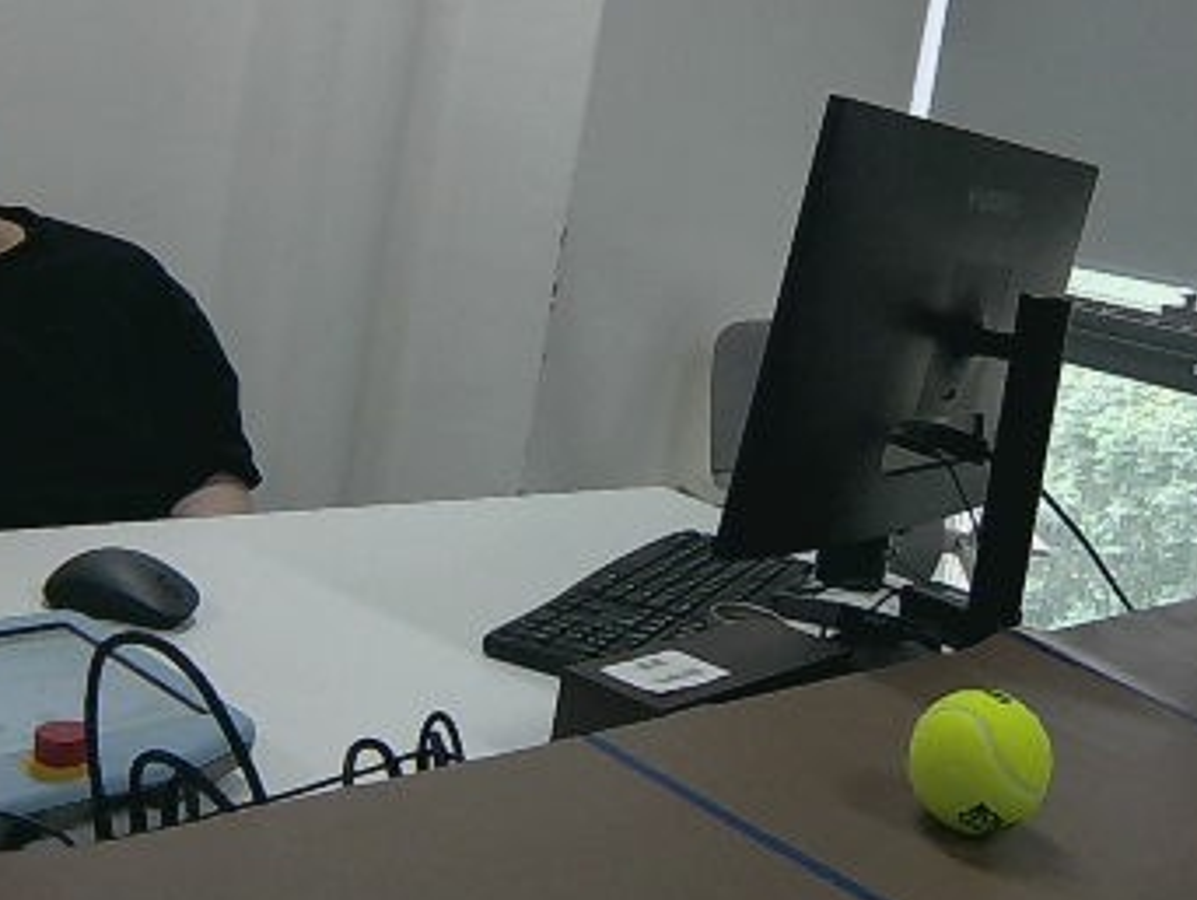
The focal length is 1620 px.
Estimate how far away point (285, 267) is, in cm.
268.6
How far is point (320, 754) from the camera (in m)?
0.979
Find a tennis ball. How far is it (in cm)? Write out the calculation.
Position in the image: (981, 761)
Opposite edges: (980, 691), (980, 835)
Apparent size = 835 - 691 = 144 px
True size ≈ 6.6 cm
Depth = focal length × true size / apparent size = 1620 × 6.6 / 144 = 74.2 cm
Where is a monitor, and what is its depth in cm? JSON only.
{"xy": [911, 358], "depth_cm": 122.7}
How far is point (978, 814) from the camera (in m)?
0.766
